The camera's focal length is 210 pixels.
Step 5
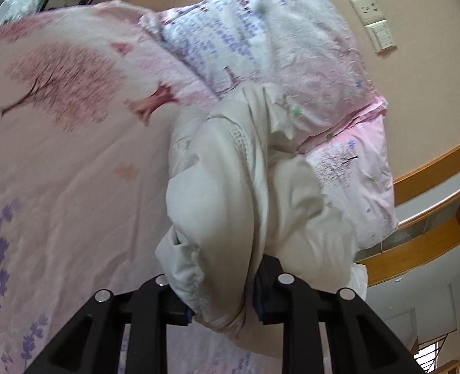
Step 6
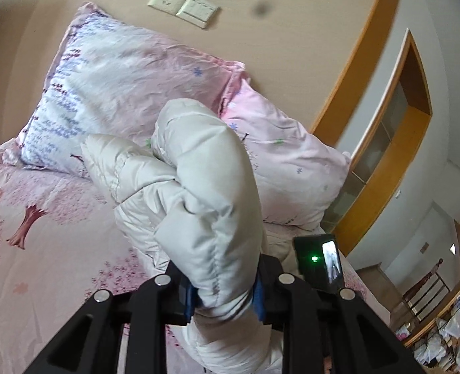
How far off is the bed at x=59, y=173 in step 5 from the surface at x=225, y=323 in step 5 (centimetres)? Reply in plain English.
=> Straight-line distance, the surface at x=225, y=323 in step 5 to the bed at x=59, y=173 in step 5: 14.3 cm.
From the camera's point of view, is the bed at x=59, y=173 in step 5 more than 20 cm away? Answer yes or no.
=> No.
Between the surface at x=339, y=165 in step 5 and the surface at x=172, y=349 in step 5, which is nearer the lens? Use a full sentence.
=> Of the surface at x=172, y=349 in step 5 and the surface at x=339, y=165 in step 5, nearest the camera position is the surface at x=172, y=349 in step 5.
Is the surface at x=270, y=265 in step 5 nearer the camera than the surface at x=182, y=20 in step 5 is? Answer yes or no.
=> Yes.
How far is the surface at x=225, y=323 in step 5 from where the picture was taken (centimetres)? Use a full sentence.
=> The photo places the surface at x=225, y=323 in step 5 at a depth of 8.7 cm.
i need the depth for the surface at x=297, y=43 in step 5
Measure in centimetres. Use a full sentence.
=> From the lens, the surface at x=297, y=43 in step 5 is about 32.4 cm away.
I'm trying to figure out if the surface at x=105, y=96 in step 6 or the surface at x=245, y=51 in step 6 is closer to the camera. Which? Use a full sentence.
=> Out of the surface at x=105, y=96 in step 6 and the surface at x=245, y=51 in step 6, closest to the camera is the surface at x=105, y=96 in step 6.
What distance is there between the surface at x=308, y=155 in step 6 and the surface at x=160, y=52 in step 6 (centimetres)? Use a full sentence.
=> The distance of the surface at x=308, y=155 in step 6 from the surface at x=160, y=52 in step 6 is about 47.5 cm.
